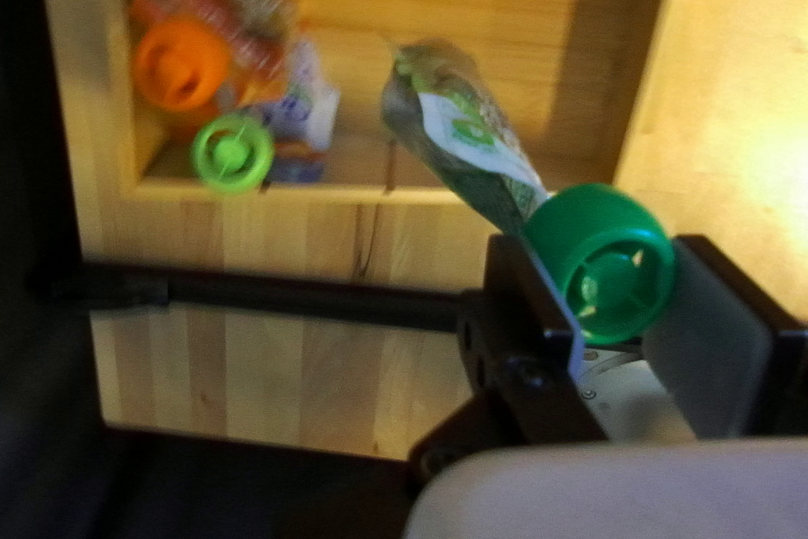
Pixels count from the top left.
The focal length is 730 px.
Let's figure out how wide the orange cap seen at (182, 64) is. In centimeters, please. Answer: 3.2 cm
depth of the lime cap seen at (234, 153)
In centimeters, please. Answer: 28.9 cm
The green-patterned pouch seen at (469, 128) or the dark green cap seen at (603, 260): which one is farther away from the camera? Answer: the green-patterned pouch
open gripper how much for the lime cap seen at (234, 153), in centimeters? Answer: 3.3 cm
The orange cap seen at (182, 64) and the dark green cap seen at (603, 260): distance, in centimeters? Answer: 16.9 cm
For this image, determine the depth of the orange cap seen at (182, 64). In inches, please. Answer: 10.4 in
